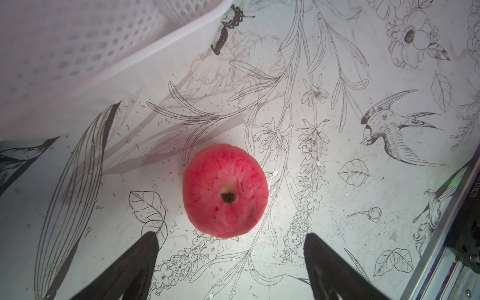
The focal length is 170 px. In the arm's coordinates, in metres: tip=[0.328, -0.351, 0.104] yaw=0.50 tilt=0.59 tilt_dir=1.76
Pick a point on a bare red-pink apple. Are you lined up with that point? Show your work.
Bare red-pink apple: at (225, 186)
Going straight down, the gripper lands at: (225, 227)
Offset right in the image ≈ 0.000 m
Offset up in the image ≈ 0.026 m
Image right, in the arm's axes = (cos(yaw), sin(yaw)) = (cos(0.50), sin(0.50)) = (0.878, 0.479)
Image up, in the arm's axes = (-sin(yaw), cos(yaw)) = (-0.479, 0.878)
Move = offset right · image right + offset up · image up = 0.000 · (0.878, 0.479) + 0.026 · (-0.479, 0.878) = (-0.012, 0.023) m
Goal = tip + move = (0.328, -0.351) + (-0.012, 0.023) = (0.316, -0.328) m
Distance to move = √((-0.012)² + 0.023²) = 0.026 m
Lined up (within 0.02 m)? 0.026 ≥ 0.02, so no
